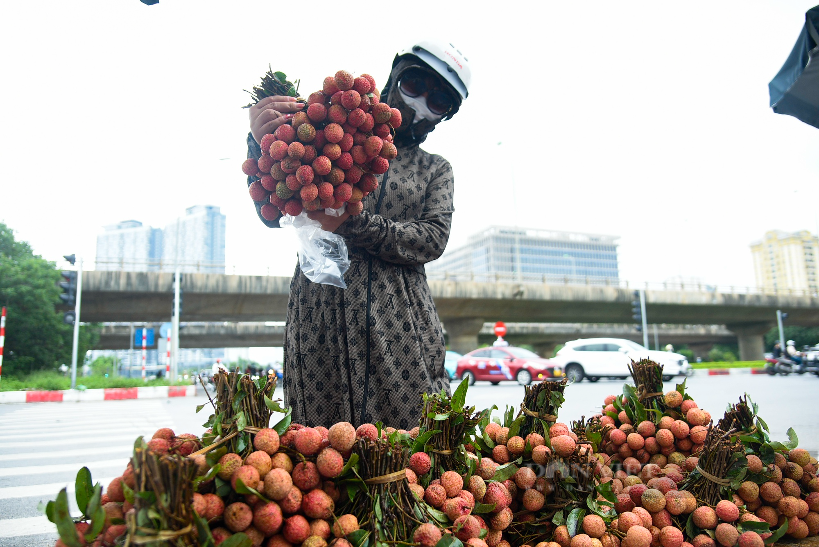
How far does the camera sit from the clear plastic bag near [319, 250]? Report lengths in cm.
151.0 centimetres.
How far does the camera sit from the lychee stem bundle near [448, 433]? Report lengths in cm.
128.2 centimetres.
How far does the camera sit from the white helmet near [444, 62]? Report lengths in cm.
175.6 centimetres.
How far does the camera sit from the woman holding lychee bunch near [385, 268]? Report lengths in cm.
163.6 centimetres.
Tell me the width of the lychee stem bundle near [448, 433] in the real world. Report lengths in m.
0.107 metres.
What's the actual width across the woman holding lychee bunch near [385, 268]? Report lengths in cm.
44.6 centimetres.
